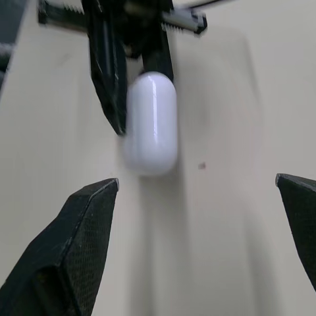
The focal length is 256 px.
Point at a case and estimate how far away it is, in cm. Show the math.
Location: (153, 125)
Endpoints: (149, 73), (149, 175)
Span in pixels = 175 - 73 = 102 px
True span: about 5.8 cm
Distance from the camera = focal length * true span / span in pixels = 256 * 5.8 / 102 = 14.6 cm
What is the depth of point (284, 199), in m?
0.101
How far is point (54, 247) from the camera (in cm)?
6.0
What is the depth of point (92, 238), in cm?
7.3
